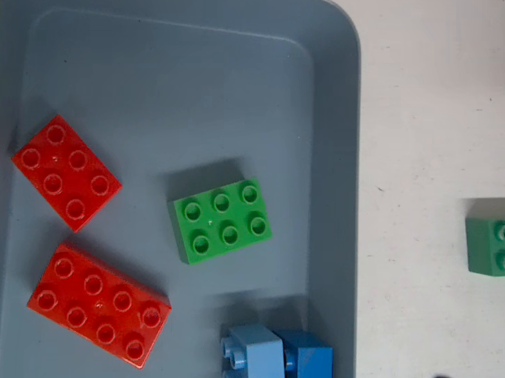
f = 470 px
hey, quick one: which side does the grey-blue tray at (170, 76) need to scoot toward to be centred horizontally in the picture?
right

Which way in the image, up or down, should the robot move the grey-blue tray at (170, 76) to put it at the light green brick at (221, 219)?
down

